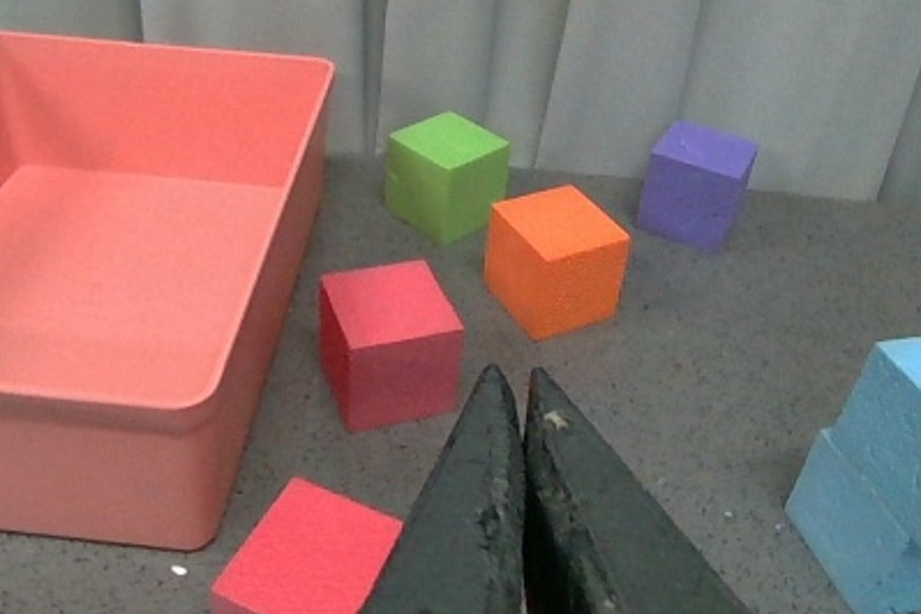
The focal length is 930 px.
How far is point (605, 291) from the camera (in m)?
0.554
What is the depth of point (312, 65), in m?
0.610
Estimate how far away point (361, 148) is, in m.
0.722
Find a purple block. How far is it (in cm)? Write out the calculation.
Pixel: (698, 174)
Endpoints: (678, 238), (712, 130)
Span in pixels = sqrt((712 - 678)^2 + (238 - 130)^2) = 113 px
True span ≈ 7.8 cm
Distance = focal length * true span / span in pixels = 930 * 7.8 / 113 = 64.2 cm
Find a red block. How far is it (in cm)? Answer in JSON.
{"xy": [303, 575], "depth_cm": 33.3}
